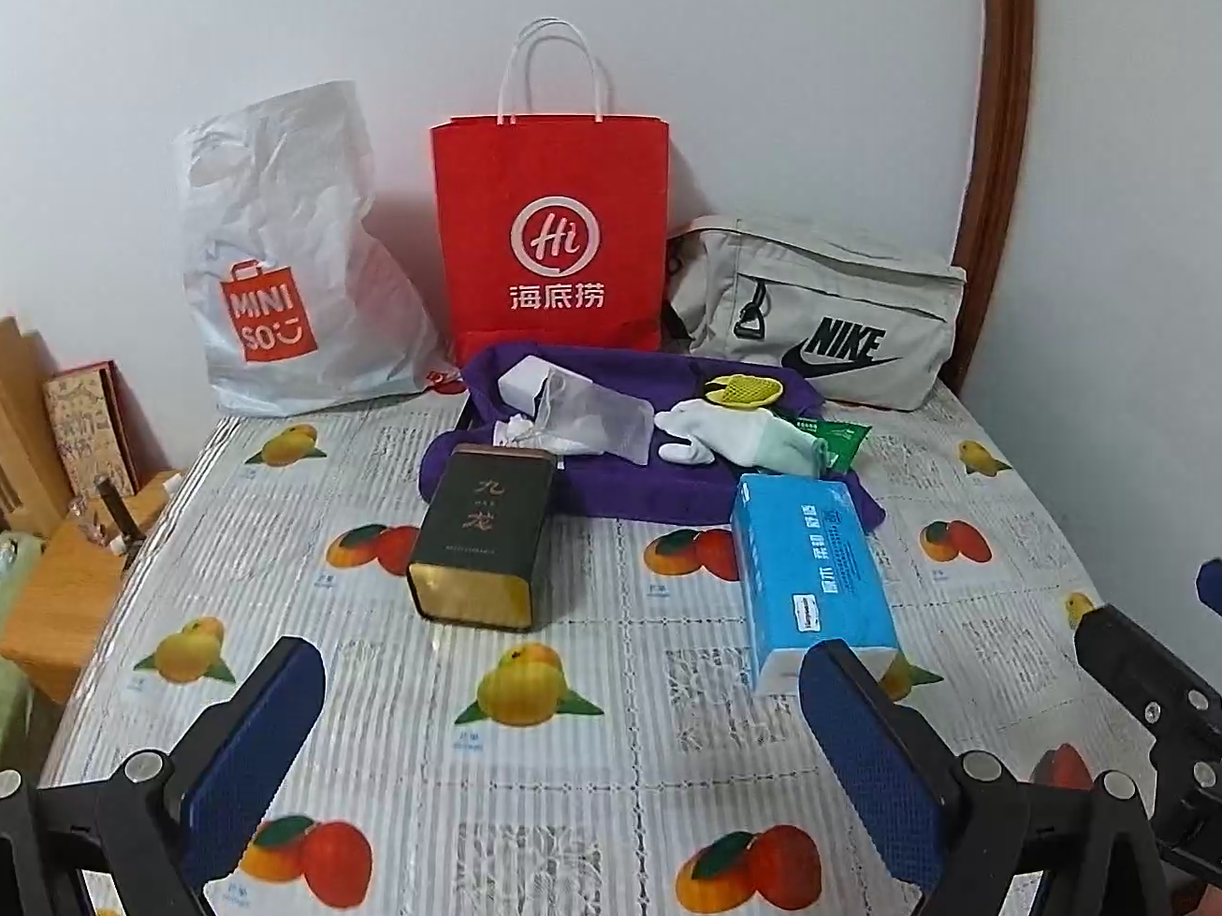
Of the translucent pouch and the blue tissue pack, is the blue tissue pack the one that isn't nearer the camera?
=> no
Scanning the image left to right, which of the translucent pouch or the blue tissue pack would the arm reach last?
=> the blue tissue pack
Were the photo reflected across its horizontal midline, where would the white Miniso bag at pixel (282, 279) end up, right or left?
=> left
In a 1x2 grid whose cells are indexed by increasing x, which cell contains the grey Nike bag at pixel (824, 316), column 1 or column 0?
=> column 1
